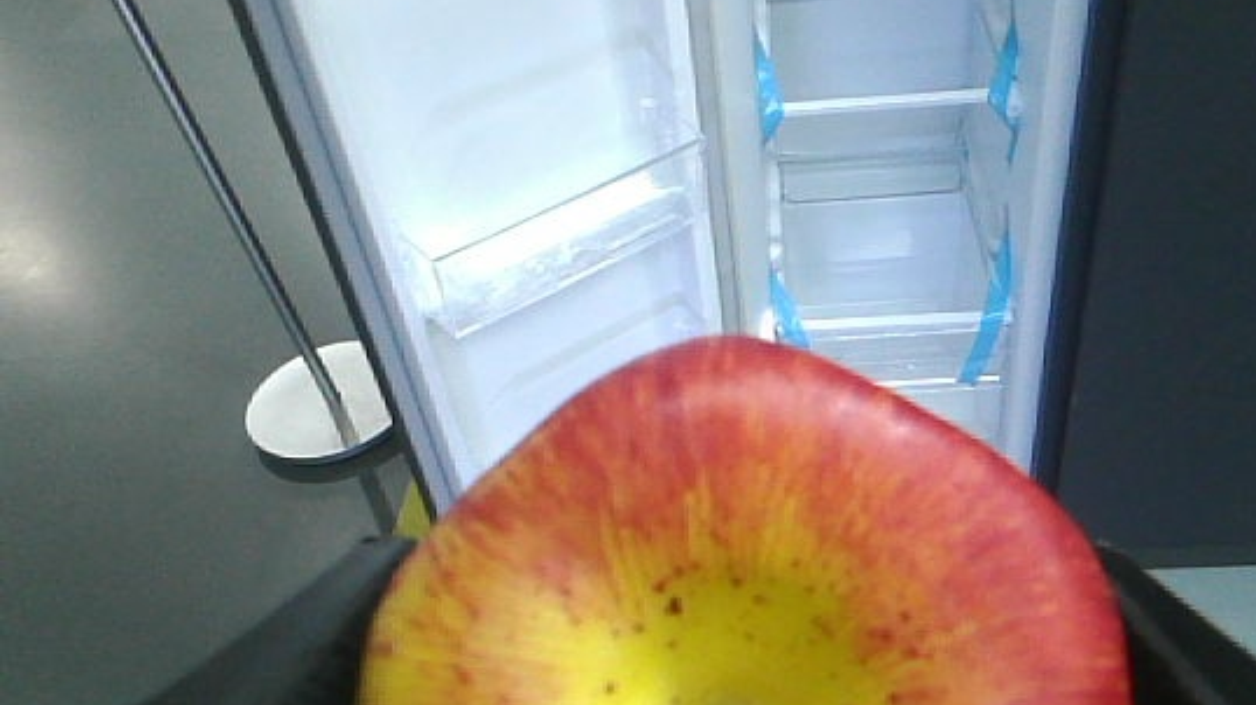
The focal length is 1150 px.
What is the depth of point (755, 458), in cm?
9.6
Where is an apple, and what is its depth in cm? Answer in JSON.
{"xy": [743, 631], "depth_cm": 9.4}
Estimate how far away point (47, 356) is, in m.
2.138
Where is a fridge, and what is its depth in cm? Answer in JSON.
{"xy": [888, 164], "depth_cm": 173.7}
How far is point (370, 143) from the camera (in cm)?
89.5
